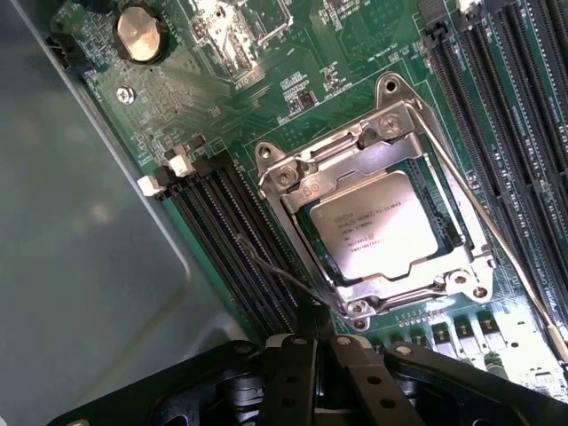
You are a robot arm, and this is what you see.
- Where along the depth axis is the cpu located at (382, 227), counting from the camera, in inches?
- approx. 5.5 inches
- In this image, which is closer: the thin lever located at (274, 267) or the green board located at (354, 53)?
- the green board
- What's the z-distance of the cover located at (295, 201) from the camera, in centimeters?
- approx. 14.7 centimeters
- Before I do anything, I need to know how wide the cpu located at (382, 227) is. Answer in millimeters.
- approx. 43 millimeters
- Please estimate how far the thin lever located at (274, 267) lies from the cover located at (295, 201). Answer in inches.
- approx. 1.5 inches
